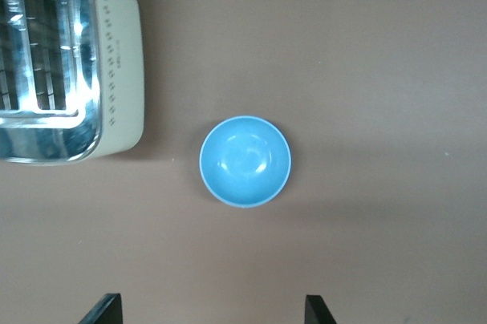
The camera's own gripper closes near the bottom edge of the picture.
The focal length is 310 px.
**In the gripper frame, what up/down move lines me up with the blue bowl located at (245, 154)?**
3.9 in up.

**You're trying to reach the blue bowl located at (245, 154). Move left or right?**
Right.

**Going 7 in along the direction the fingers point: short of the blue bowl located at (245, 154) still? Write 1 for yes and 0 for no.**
1

